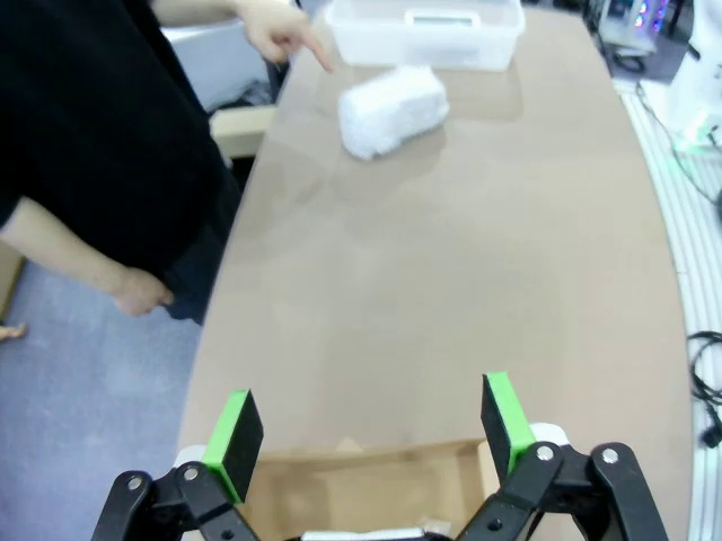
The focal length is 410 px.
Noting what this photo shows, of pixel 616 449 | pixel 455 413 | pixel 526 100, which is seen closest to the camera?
pixel 616 449

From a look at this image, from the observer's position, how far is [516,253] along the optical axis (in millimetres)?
470

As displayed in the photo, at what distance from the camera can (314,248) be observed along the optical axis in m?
0.502

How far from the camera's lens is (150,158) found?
533 millimetres

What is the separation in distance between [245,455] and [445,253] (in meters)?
0.394

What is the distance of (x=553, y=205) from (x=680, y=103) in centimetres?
54.3

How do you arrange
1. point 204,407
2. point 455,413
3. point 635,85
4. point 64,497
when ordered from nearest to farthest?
point 455,413 → point 204,407 → point 635,85 → point 64,497

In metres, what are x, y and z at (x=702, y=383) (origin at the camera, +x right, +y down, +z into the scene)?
(0.520, 0.163, 0.461)

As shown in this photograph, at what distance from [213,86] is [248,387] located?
227.5 centimetres

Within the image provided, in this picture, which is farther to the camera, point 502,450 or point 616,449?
point 502,450

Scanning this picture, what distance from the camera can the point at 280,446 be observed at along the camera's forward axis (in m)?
0.402

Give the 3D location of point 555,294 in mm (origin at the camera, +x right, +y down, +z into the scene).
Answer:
(223, 20, 442)

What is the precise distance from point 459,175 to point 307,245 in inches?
8.73

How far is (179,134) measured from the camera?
1.865 feet

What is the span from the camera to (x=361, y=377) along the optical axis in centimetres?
42.7

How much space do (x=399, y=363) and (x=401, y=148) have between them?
0.998ft

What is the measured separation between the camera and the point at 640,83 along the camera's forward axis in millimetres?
768

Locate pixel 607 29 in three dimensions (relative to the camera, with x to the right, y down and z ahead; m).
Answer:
(1.516, -1.543, 1.898)

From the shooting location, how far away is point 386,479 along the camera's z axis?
0.378 metres

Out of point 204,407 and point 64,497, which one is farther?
point 64,497

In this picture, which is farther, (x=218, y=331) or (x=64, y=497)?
(x=64, y=497)

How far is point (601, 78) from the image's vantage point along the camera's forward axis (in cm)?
60.2

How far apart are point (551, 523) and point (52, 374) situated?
1.996 m
